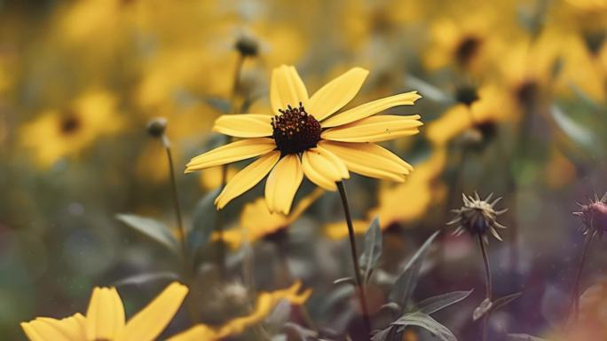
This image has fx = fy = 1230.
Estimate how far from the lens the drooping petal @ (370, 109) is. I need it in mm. Roughly 329 mm.
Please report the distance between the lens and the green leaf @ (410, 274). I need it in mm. Roughly 340 mm.
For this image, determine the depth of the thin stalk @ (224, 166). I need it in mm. Roughly 383 mm.
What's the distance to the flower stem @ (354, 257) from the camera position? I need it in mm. Roughly 321 mm.
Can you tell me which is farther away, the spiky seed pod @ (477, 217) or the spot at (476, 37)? The spot at (476, 37).
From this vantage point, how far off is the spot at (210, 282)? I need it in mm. Roughly 413 mm.
